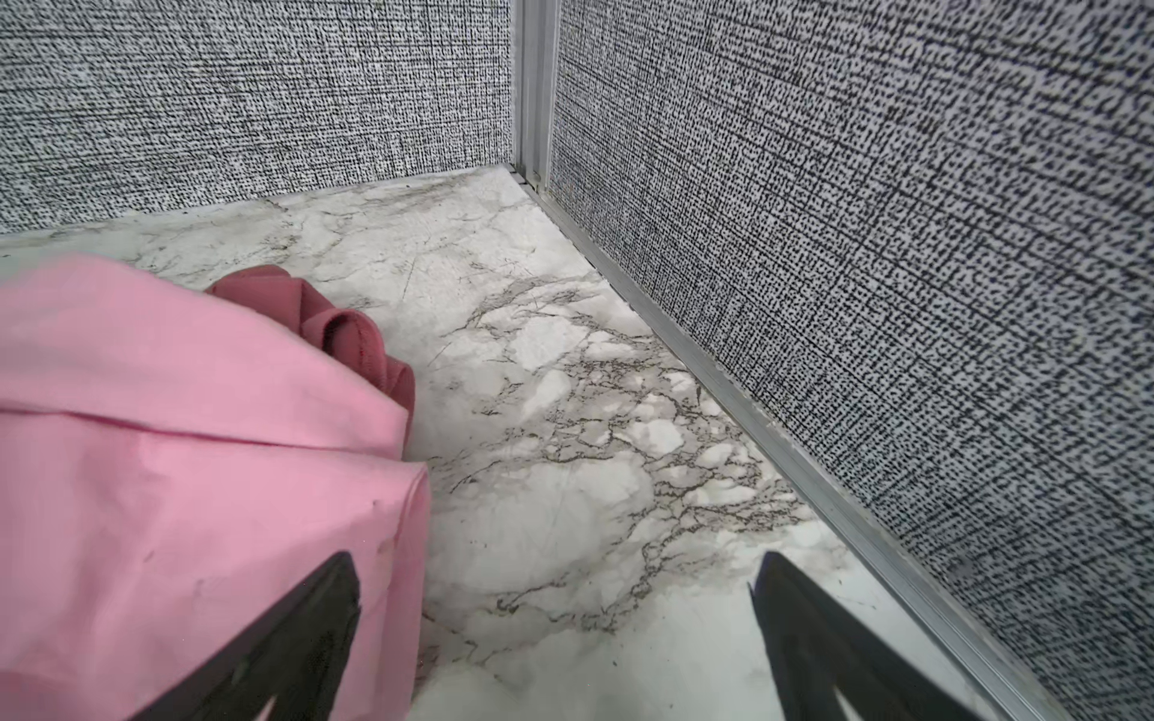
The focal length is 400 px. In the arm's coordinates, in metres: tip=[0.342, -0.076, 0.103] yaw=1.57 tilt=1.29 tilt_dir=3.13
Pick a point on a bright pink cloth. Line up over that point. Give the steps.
Bright pink cloth: at (202, 452)
Where the gripper would land: (541, 669)
Offset right in the image ≈ -0.116 m
Offset up in the image ≈ 0.042 m
Image right, in the arm's axes = (cos(yaw), sin(yaw)) = (cos(1.57), sin(1.57)) = (0.001, 1.000)
Image up, in the arm's axes = (-sin(yaw), cos(yaw)) = (-1.000, 0.001)
Move = offset right * image right + offset up * image up = -0.116 * (0.001, 1.000) + 0.042 * (-1.000, 0.001) = (-0.042, -0.116) m
Target = tip + move = (0.342, -0.076) + (-0.042, -0.116) = (0.300, -0.192) m
Distance to move = sqrt((-0.042)^2 + (-0.116)^2) = 0.123 m
Lined up before moving (within 0.02 m)? 0.123 >= 0.02, so no
